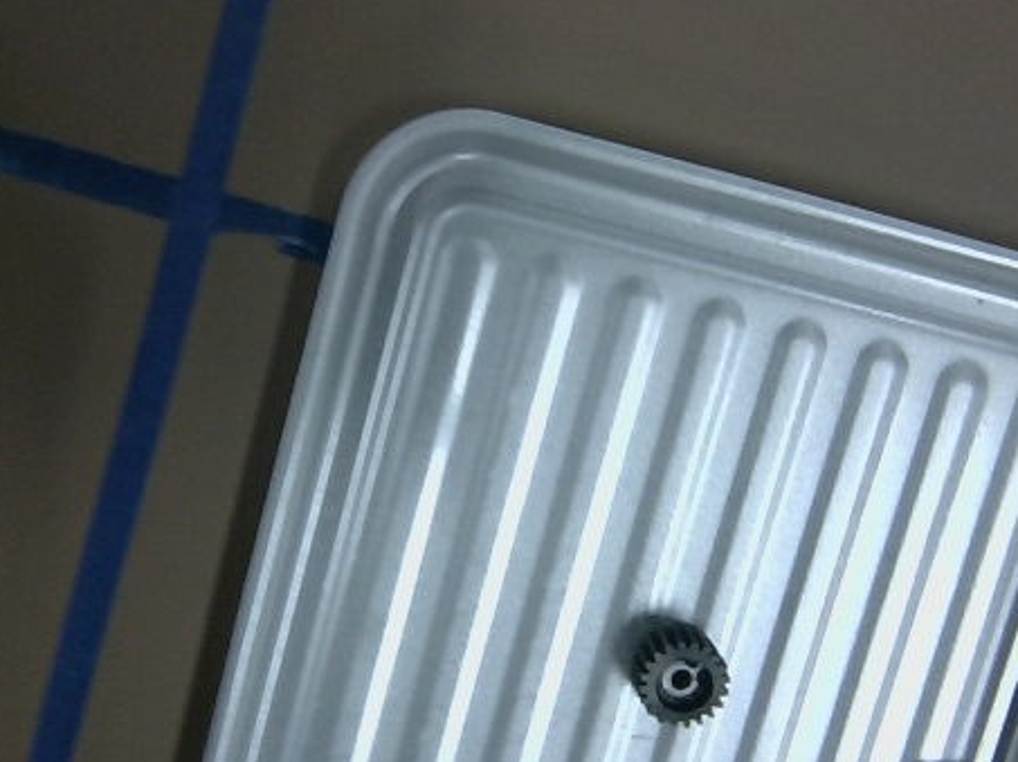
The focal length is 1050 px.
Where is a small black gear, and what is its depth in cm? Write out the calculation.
Location: (677, 668)
Edges: (679, 621), (679, 722)
Size in pixels = 722 - 621 = 101 px
Physical size ≈ 2.3 cm
Depth = focal length × physical size / size in pixels = 1050 × 2.3 / 101 = 23.9 cm
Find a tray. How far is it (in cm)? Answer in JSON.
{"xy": [619, 383], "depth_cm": 24.5}
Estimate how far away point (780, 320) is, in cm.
24.5
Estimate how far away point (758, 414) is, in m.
0.25
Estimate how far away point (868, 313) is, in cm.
24.6
